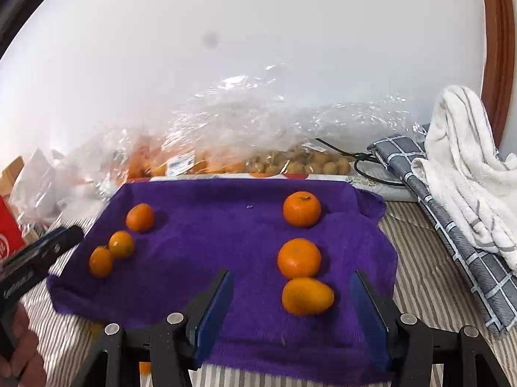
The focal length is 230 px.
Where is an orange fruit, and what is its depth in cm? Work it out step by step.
Location: (298, 258)
Edges: (277, 260), (320, 255)
Size in the image = √((320 − 277)² + (260 − 255)²) = 43 px
True size ≈ 3.8 cm
Depth = focal length × true size / size in the image = 230 × 3.8 / 43 = 20.3 cm
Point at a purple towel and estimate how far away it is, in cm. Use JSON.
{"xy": [212, 224], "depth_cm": 26.5}
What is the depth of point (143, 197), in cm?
28.5
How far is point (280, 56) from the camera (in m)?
0.325
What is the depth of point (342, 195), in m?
0.264
